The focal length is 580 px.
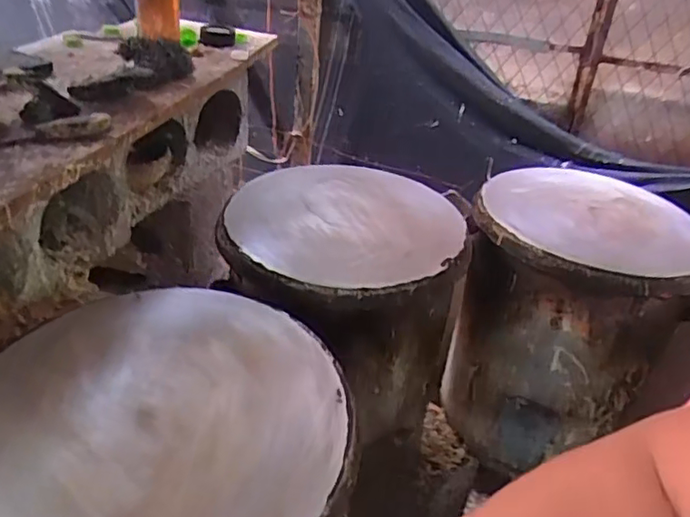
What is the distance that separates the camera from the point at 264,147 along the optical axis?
1457 mm

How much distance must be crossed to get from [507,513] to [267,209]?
25.81 inches

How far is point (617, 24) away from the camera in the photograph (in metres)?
1.541

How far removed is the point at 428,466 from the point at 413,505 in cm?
7.4

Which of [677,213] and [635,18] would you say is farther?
[635,18]

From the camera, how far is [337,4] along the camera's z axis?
161.5cm

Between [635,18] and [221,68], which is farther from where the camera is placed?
[635,18]

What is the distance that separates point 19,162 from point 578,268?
74.3 cm

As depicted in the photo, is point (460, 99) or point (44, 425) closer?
point (44, 425)

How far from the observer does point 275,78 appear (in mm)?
1338

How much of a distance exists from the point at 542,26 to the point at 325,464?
148.0 centimetres

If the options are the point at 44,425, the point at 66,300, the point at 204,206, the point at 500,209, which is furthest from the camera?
the point at 204,206

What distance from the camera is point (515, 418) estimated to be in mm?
1035

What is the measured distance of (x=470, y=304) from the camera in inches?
42.09

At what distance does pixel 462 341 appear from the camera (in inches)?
44.22

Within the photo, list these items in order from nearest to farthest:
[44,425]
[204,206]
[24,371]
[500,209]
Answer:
[44,425] → [24,371] → [500,209] → [204,206]

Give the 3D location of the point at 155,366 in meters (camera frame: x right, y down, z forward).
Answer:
(-0.194, 0.110, 0.602)

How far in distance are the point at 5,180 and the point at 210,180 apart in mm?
507

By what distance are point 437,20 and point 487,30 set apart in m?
0.194

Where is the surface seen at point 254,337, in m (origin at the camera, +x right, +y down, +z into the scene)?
(-0.102, 0.089, 0.662)

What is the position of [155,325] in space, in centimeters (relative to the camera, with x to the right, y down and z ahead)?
(-21.2, 7.4, 65.7)

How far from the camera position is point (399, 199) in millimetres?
973

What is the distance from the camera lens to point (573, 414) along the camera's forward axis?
100.3 centimetres
